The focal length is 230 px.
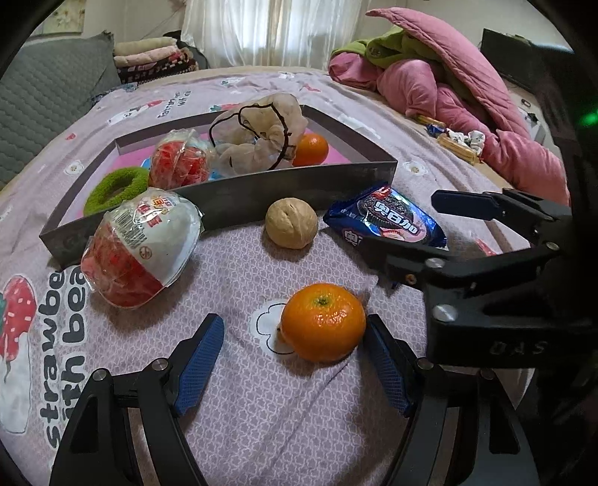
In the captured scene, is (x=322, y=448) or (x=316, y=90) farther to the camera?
(x=316, y=90)

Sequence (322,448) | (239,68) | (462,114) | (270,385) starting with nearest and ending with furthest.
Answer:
(322,448) < (270,385) < (462,114) < (239,68)

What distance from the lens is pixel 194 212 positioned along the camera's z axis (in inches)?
4.67

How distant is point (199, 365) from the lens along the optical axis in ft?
0.266

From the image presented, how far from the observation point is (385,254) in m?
0.106

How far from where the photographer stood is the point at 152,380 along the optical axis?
61 mm

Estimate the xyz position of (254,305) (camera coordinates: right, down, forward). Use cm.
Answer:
(-2.2, 2.6, 12.1)

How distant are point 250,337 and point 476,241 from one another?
199mm

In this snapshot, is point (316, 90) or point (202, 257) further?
point (316, 90)

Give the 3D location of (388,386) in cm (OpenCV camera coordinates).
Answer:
(3.7, 5.1, 7.5)

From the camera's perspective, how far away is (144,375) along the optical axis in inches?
2.45

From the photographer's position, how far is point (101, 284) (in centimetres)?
8.3

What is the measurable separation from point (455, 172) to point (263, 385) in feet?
1.140

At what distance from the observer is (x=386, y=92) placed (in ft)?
1.872

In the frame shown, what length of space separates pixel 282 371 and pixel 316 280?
56 mm

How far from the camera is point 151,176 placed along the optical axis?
0.127m

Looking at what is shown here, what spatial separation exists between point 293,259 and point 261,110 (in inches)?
4.98

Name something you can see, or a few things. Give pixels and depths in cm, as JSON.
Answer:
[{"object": "orange tangerine", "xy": [323, 322], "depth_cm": 9.4}]
